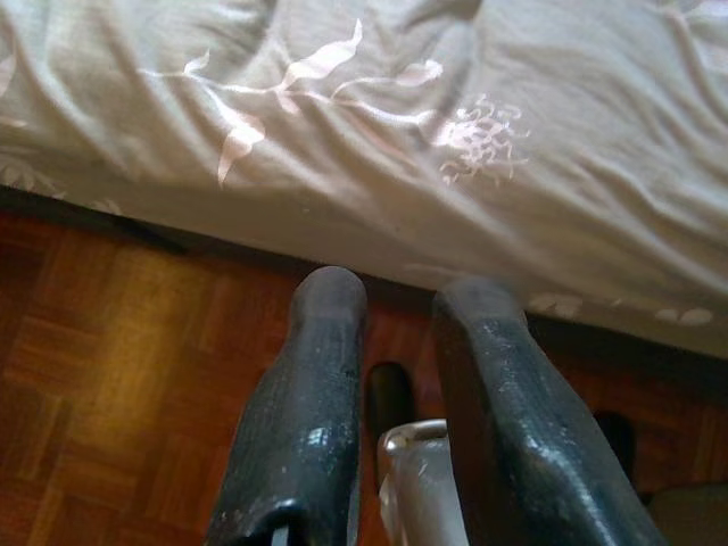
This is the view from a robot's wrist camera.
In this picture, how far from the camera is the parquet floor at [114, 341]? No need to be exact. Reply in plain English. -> In camera coordinates, the parquet floor at [114, 341] has a depth of 73 centimeters.
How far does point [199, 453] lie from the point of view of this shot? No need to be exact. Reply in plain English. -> Point [199, 453] appears at a camera distance of 70 centimeters.
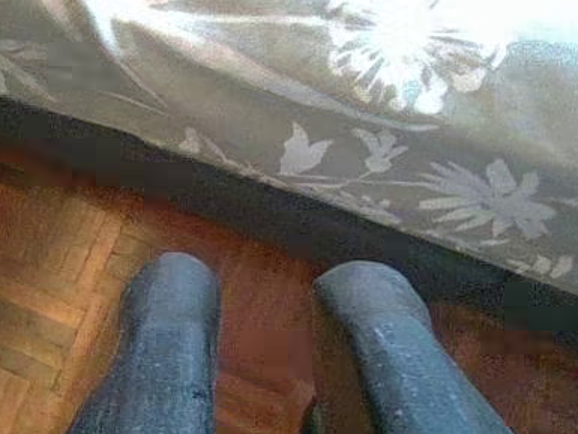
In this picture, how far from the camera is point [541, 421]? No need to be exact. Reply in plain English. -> In camera coordinates, point [541, 421] has a depth of 68 centimeters.
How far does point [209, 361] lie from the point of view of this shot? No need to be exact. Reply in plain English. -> Point [209, 361] appears at a camera distance of 7 centimeters.
